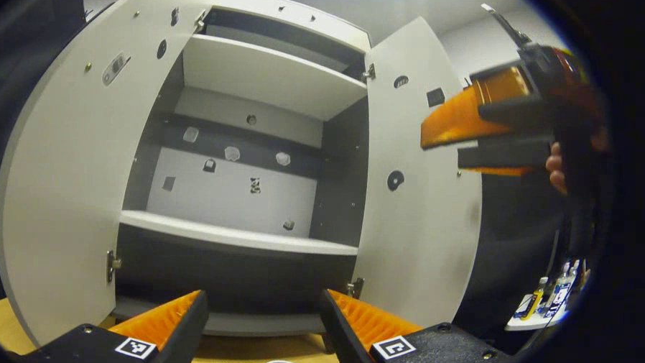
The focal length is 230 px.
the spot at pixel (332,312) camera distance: 119 millimeters.
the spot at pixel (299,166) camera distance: 717 millimeters.
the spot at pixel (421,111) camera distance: 392 millimeters.
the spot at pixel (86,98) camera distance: 105 millimeters.
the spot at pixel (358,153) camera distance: 571 millimeters.
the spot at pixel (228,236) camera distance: 342 millimeters.
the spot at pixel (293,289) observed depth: 635 millimeters.
